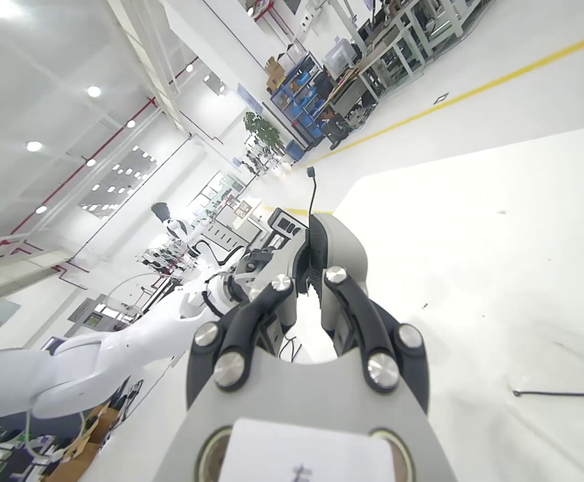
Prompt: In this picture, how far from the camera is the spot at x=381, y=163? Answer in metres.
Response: 2.307 metres.

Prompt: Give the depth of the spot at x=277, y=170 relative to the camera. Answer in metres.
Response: 6.064 metres.

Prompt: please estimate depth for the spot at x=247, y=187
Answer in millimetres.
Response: 6416 millimetres.

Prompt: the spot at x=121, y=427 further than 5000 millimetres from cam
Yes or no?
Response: No.

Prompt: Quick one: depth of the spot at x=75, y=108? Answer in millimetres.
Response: 4338 millimetres.

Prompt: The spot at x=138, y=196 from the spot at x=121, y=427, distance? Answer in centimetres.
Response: 525.9 centimetres.

